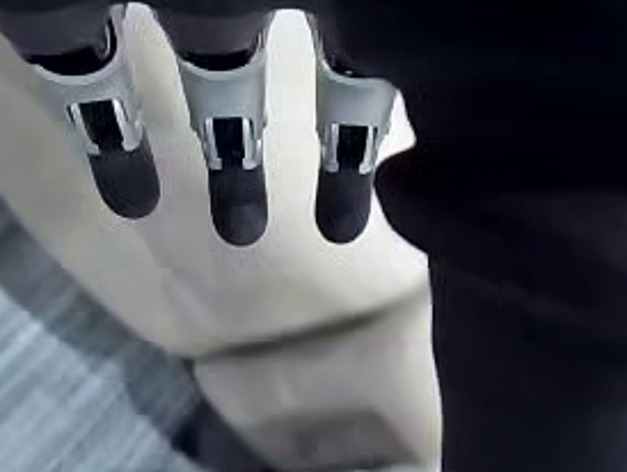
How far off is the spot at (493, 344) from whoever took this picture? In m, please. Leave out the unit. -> 0.071
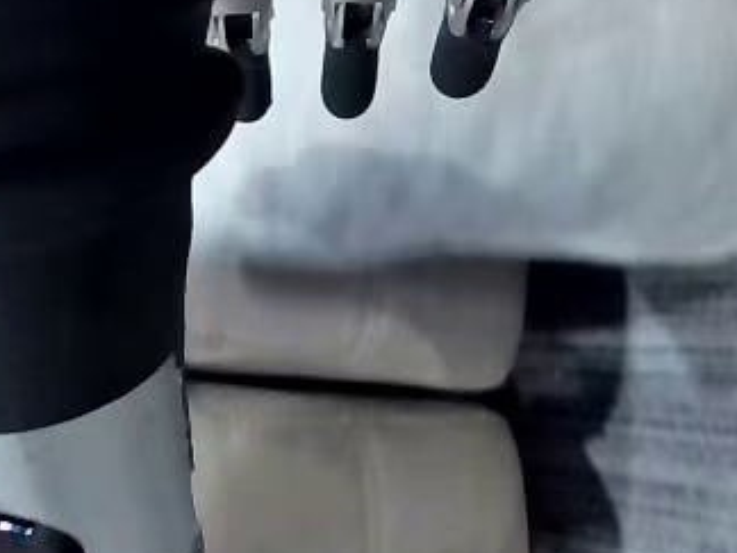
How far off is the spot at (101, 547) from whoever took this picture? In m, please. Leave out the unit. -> 0.067
